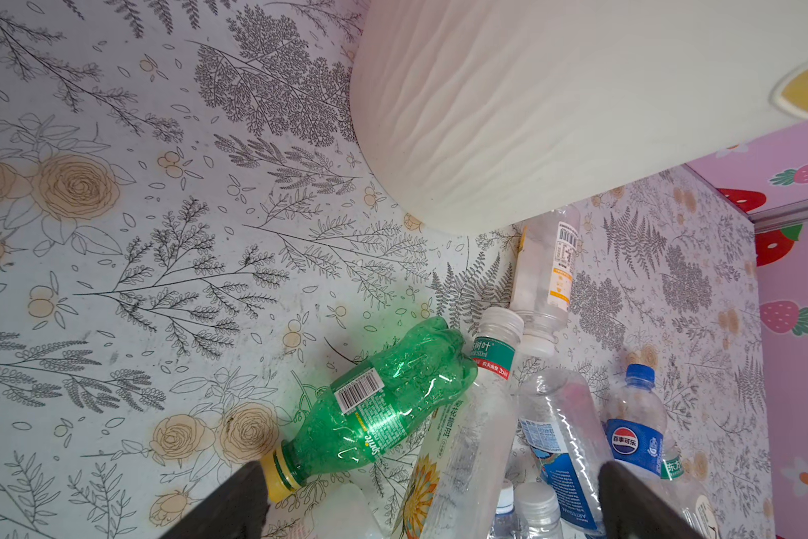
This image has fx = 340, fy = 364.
Question: In a horizontally flipped copy of this image, which side of the white-labelled bottle at (549, 239) would the green bottle at (376, 404) be on, left or right?
Answer: right

Question: If the frame stays fixed, which way must the picture move to put the white-labelled bottle at (549, 239) in the centre, left or right?
Answer: left

